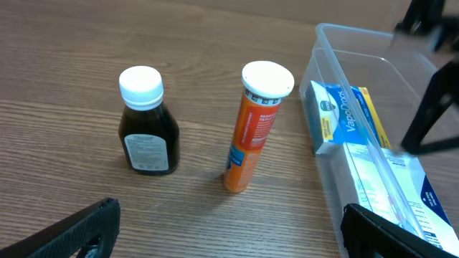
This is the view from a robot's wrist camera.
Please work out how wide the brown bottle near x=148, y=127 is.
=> 42 mm
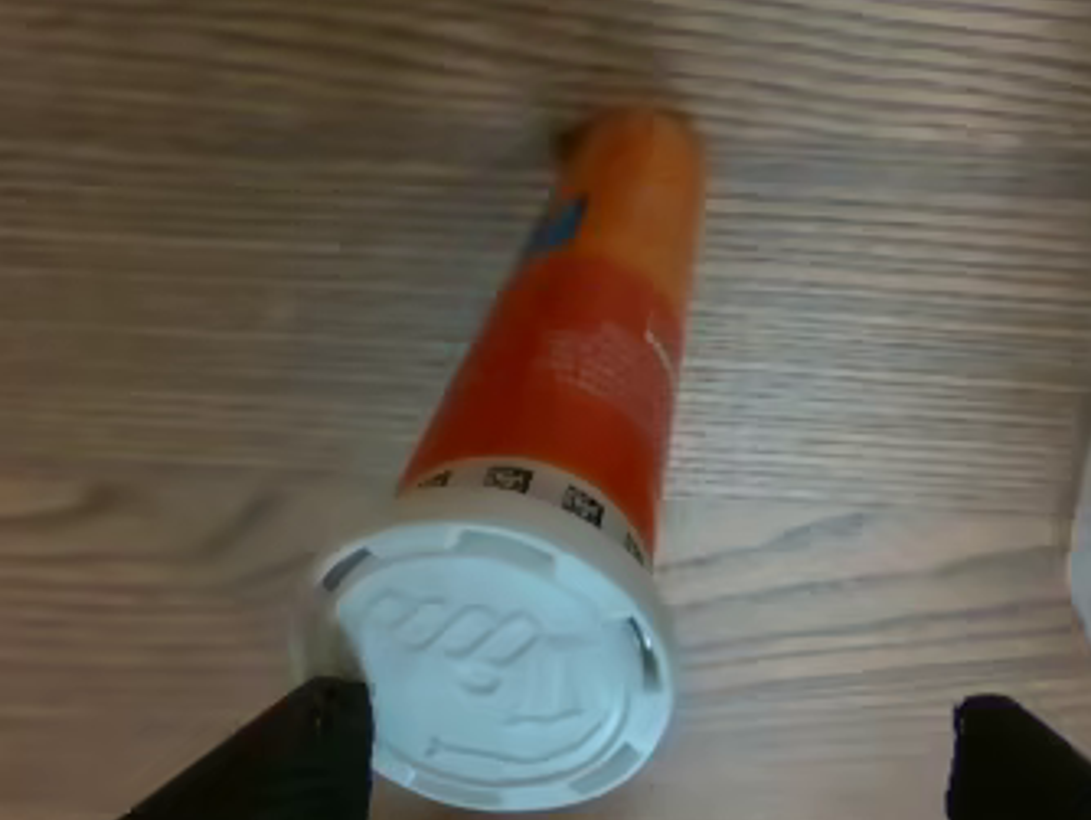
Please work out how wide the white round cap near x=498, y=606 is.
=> 27 mm
